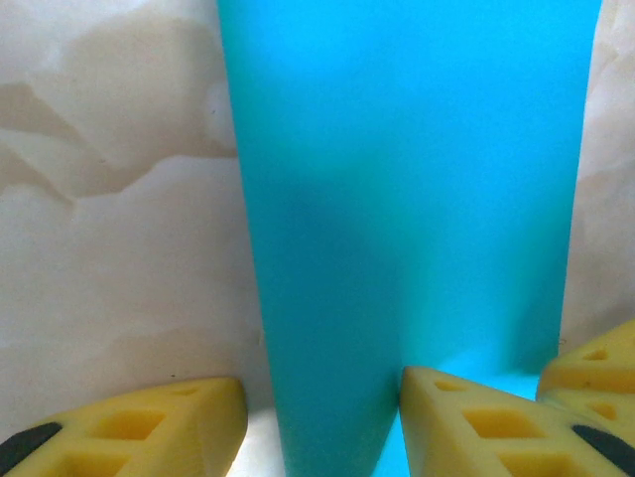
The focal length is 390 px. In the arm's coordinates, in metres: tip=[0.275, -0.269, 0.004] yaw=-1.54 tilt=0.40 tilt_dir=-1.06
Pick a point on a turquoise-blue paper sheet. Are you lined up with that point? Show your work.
Turquoise-blue paper sheet: at (409, 129)
Spot straight below the gripper: (314, 384)
Error right in the image ≈ 0.017 m
Error up in the image ≈ 0.060 m
Image right, in the arm's axes = (cos(yaw), sin(yaw)) = (cos(-1.54), sin(-1.54)) = (0.031, -1.000)
Image up, in the arm's axes = (-sin(yaw), cos(yaw)) = (1.000, 0.031)
Move = error right × image right + error up × image up = 0.017 × (0.031, -1.000) + 0.060 × (1.000, 0.031) = (0.061, -0.015) m
Target = tip + move = (0.275, -0.269) + (0.061, -0.015) = (0.336, -0.284) m
Distance to move = √(0.061² + (-0.015)²) = 0.063 m
Lined up (within 0.02 m)? 0.063 ≥ 0.02, so no
